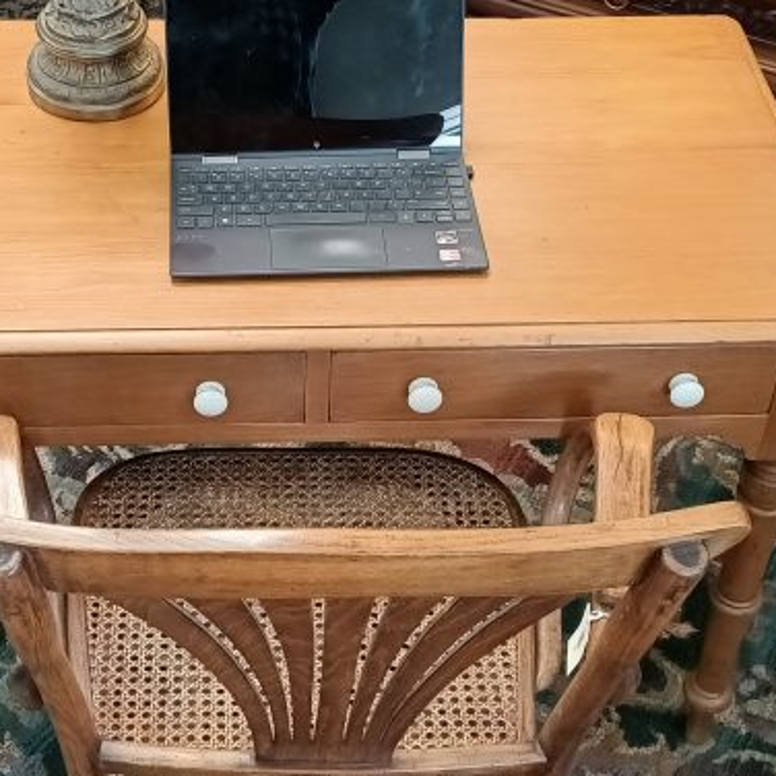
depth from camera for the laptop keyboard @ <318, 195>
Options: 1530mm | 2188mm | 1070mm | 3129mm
2188mm
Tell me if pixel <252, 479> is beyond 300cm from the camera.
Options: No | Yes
No
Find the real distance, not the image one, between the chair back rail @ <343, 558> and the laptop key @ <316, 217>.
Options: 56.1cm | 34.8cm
56.1cm
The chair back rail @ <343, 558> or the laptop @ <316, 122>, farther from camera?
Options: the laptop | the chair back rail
the laptop
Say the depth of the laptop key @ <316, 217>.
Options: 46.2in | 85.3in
85.3in
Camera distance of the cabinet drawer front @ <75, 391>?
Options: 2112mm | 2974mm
2112mm
